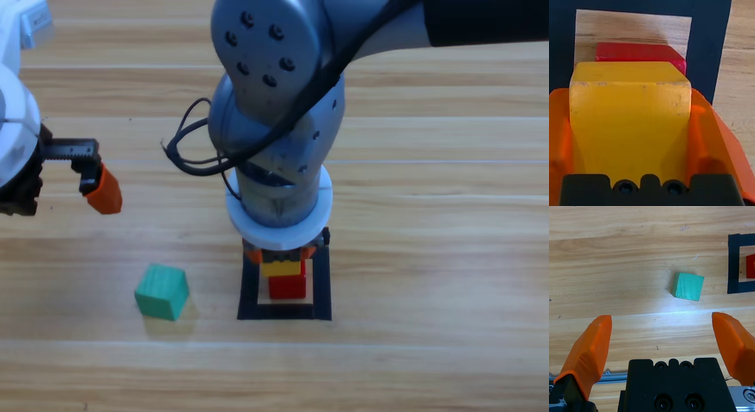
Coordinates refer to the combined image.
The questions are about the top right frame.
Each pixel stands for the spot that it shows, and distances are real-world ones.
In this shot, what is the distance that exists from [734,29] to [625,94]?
9.9 centimetres

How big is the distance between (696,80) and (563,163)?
11.3 cm

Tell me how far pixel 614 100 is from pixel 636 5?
8.0cm

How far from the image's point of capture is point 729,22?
0.189 metres

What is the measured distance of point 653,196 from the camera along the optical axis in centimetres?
8.0

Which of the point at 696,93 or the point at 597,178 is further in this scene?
the point at 696,93

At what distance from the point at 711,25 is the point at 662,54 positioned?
0.040 meters

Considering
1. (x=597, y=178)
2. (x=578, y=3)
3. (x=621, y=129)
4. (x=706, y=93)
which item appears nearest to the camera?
(x=597, y=178)

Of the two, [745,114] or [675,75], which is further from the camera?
[745,114]

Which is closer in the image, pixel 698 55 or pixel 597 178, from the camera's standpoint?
pixel 597 178

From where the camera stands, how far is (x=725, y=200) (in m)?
0.081

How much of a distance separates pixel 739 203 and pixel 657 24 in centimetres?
12.3

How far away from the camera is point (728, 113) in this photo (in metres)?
0.208

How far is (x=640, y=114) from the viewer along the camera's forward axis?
12.1cm

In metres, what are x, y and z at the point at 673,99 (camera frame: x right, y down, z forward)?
(0.007, -0.001, 0.121)

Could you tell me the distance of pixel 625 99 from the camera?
11.8cm

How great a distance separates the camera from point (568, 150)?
0.370ft

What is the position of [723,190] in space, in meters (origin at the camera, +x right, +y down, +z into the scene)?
(0.017, 0.020, 0.084)

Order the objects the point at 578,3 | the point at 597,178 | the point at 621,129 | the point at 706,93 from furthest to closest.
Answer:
the point at 706,93 > the point at 578,3 > the point at 621,129 > the point at 597,178

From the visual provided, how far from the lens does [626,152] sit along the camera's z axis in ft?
0.409

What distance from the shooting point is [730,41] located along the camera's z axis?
0.632ft

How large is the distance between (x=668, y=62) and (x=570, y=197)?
0.082 m

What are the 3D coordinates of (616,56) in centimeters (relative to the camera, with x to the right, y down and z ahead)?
(-1.6, -2.1, 15.4)
